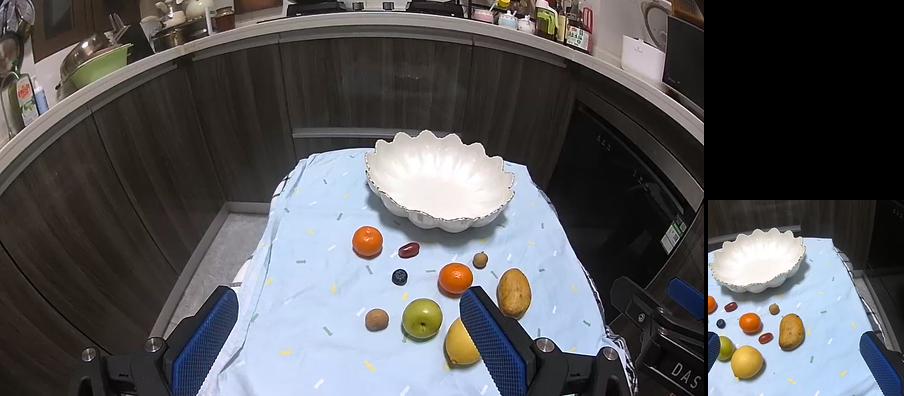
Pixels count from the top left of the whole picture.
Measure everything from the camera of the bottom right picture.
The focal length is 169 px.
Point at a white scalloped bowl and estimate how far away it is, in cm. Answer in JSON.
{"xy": [759, 262], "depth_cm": 54.0}
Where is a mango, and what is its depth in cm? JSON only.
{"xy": [791, 332], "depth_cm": 31.0}
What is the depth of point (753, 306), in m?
0.409
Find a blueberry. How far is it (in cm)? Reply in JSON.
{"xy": [721, 323], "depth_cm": 36.0}
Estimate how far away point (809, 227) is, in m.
0.854
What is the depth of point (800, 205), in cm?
76.8
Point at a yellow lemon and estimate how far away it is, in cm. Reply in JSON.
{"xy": [746, 361], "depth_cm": 25.5}
